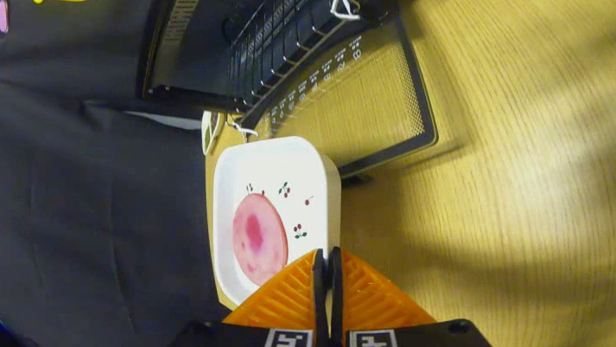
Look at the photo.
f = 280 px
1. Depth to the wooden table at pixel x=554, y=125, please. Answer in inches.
4.3 in.
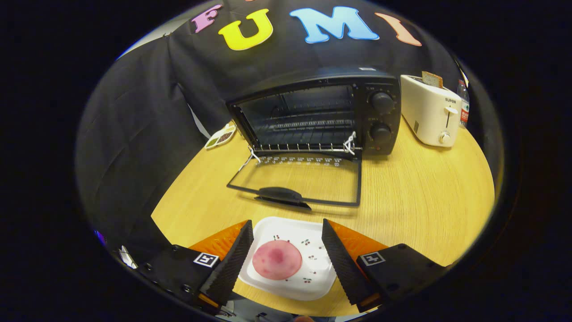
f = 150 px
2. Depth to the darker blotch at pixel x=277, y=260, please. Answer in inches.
6.8 in.
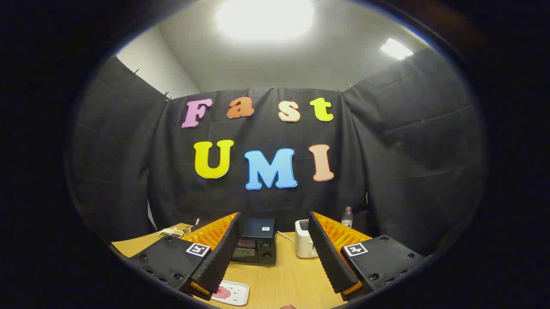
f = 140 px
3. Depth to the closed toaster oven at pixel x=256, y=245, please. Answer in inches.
16.2 in.
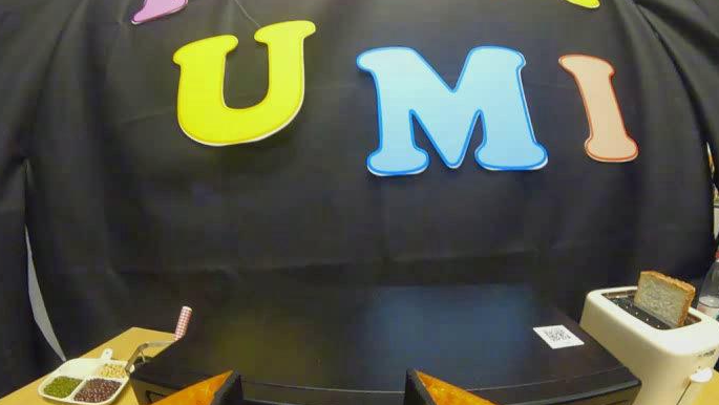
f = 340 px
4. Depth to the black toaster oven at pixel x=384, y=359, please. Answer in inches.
7.9 in.
